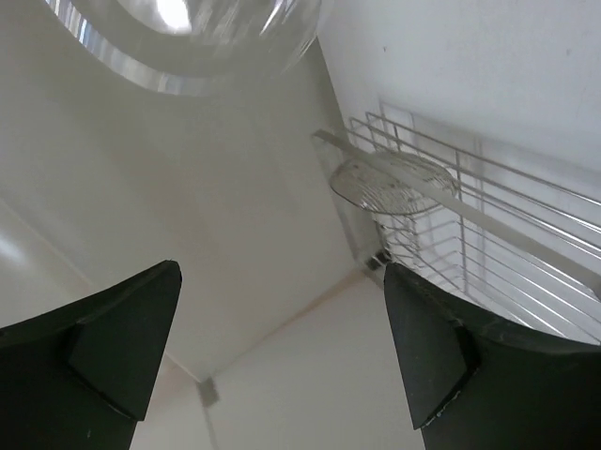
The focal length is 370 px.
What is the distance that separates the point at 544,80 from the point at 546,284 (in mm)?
252

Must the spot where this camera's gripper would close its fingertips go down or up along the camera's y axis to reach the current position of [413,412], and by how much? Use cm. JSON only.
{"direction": "down", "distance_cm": 4.0}

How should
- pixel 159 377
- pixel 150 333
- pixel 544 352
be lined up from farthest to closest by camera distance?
1. pixel 159 377
2. pixel 150 333
3. pixel 544 352

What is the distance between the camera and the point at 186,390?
829 mm

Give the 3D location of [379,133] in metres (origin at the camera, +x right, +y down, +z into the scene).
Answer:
(0.127, -0.140, 0.541)

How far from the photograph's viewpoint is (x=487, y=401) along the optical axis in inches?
2.69

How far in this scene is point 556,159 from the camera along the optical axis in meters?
0.333

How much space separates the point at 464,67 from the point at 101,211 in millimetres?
532

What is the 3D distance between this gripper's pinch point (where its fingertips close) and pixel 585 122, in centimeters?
29.5

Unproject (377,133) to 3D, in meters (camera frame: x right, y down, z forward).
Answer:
(0.126, -0.142, 0.548)

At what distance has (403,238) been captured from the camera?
72.7 cm

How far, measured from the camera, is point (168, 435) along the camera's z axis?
764mm

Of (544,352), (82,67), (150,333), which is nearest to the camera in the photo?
(544,352)

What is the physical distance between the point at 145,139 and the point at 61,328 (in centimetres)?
53.0

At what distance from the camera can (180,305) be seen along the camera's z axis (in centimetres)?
72.1

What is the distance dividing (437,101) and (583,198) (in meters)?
0.182

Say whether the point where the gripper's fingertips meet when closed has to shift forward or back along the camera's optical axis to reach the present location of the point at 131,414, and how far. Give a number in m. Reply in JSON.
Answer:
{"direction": "back", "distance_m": 0.041}

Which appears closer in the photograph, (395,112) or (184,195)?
(395,112)

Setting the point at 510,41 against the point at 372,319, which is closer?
the point at 510,41

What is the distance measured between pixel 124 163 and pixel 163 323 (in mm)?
491

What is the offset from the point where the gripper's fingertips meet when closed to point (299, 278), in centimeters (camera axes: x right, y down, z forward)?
(1.8, 9.7, 68.7)

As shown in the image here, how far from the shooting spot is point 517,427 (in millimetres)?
63

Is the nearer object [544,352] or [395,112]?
[544,352]

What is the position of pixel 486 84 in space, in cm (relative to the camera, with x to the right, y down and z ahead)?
(18.7, -13.9, 35.3)

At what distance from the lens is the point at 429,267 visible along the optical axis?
69.4 centimetres

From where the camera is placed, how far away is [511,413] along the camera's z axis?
63 mm

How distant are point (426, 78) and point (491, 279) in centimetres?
30.7
